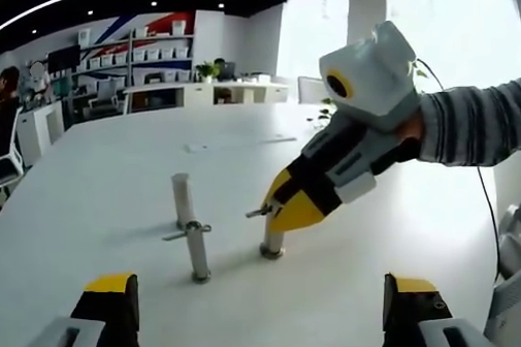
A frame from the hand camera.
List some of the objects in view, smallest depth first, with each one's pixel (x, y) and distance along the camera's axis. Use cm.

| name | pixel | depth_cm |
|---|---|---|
| metal cylinder post | [194, 230] | 15.6 |
| metal cylinder post | [271, 247] | 21.2 |
| metal cylinder post | [183, 199] | 22.6 |
| white mesh chair | [313, 91] | 163.6 |
| green potted plant | [207, 70] | 293.2 |
| white storage bin | [120, 58] | 355.1 |
| white storage bin | [139, 54] | 368.8 |
| white storage bin | [152, 54] | 381.0 |
| white storage bin | [178, 27] | 390.3 |
| white storage bin | [169, 75] | 425.6 |
| white storage bin | [182, 75] | 438.5 |

